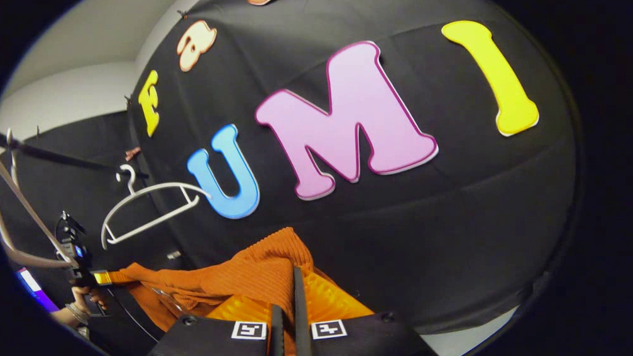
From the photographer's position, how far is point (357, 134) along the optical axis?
0.375 m

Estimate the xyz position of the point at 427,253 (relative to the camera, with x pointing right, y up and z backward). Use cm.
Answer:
(28.1, -20.6, -40.5)

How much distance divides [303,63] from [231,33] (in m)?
0.305

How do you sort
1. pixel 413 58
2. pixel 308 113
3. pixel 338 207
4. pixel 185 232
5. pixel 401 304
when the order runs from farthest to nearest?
pixel 185 232, pixel 401 304, pixel 338 207, pixel 308 113, pixel 413 58

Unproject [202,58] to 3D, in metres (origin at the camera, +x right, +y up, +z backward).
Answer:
(-0.363, 0.460, -0.477)

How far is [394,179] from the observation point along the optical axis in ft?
1.243

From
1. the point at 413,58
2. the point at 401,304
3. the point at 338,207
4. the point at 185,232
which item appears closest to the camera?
the point at 413,58

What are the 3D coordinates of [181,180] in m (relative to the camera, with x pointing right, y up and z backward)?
(-0.557, -0.015, -0.698)

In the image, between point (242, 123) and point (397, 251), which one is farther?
point (242, 123)

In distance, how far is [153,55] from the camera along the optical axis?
0.577m

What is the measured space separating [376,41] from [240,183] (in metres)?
0.545

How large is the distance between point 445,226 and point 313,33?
1.822 ft

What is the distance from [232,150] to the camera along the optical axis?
53.1cm

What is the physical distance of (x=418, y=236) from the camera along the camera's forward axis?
39.8 centimetres

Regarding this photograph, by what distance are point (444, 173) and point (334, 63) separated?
0.321 m

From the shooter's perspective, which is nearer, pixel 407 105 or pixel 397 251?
pixel 407 105

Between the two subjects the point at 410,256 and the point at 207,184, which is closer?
the point at 410,256

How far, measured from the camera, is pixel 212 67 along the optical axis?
0.473 metres

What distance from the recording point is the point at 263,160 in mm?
499

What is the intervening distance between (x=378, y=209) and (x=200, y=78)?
26.95 inches

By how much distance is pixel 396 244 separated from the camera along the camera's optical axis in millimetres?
428

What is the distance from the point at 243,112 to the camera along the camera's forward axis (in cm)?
47.8

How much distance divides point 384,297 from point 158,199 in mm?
1164
